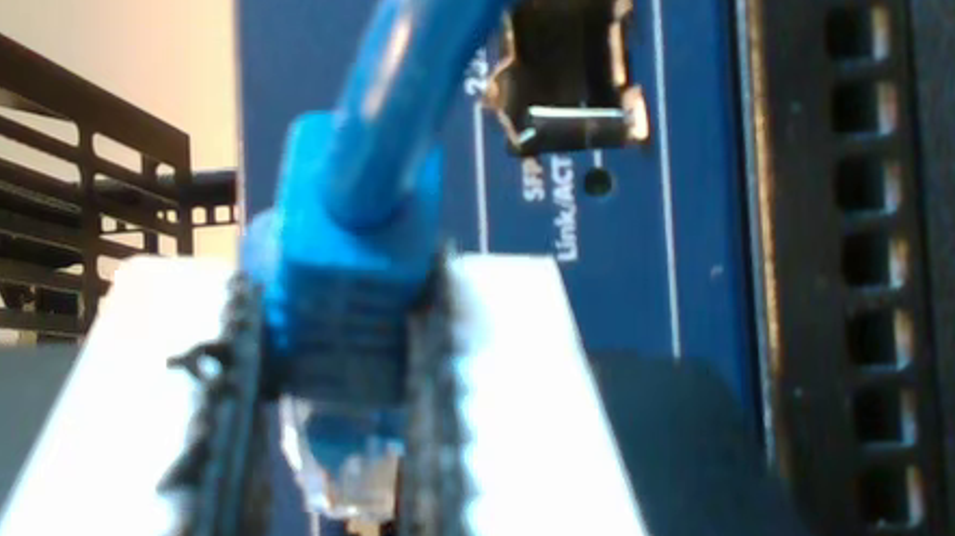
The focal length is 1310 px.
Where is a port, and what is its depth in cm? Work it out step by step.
Location: (560, 89)
Edges: (499, 64), (625, 47)
Size in pixels = sqrt((625 - 499)^2 + (64 - 47)^2) = 127 px
True size: about 1.1 cm
Distance = focal length * true size / size in pixels = 1310 * 1.1 / 127 = 11.3 cm
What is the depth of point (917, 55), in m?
0.097
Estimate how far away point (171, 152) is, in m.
0.546
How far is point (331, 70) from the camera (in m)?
0.118
